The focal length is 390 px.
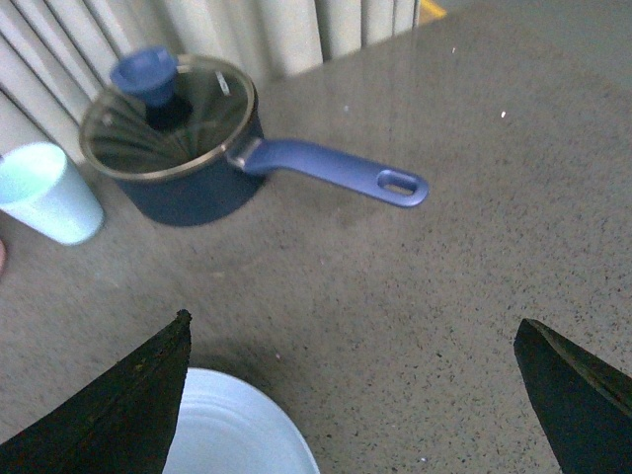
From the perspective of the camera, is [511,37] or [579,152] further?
[511,37]

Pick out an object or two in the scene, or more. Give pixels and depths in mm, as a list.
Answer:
- light blue plate [232, 434]: 283 mm

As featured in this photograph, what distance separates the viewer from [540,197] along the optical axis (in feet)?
1.226

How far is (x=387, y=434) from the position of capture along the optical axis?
280mm

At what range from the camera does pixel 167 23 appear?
421 mm

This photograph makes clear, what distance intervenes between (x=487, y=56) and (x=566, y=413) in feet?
1.709

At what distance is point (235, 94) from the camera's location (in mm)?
363

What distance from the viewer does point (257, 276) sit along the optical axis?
35.9 centimetres

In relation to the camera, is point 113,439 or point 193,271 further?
point 193,271

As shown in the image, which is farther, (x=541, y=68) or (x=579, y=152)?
(x=541, y=68)

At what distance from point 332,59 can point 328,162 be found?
28.9 centimetres

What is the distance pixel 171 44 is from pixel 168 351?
0.446 meters

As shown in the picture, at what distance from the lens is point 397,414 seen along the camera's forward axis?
286mm

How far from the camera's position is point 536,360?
91mm

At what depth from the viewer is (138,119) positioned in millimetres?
354

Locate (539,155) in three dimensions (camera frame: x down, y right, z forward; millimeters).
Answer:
(-89, 229, 401)

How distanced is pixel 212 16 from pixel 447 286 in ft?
1.179

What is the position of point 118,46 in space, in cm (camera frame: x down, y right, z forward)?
(-19.4, -19.7, 38.7)
